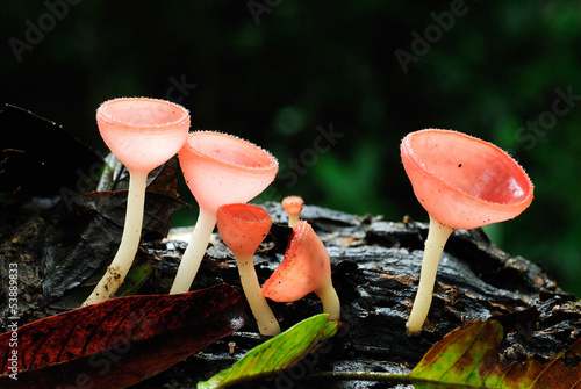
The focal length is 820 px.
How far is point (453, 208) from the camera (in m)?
0.159
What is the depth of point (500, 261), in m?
0.226
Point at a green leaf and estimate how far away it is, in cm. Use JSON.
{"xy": [135, 280], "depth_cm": 18.5}
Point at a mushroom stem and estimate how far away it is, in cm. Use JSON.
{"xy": [126, 242], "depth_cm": 17.5}
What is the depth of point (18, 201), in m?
0.200
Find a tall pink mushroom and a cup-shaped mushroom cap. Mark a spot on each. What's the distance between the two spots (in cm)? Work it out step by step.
Tall pink mushroom: at (141, 156), depth ≈ 16.3 cm
Cup-shaped mushroom cap: at (464, 178), depth ≈ 18.2 cm
Difference across the image ≈ 6.9 cm
Depth difference = 18.2 - 16.3 = 1.9 cm
Distance = √(difference across the image² + depth difference²) = √(6.9² + 1.9²) = 7.2 cm
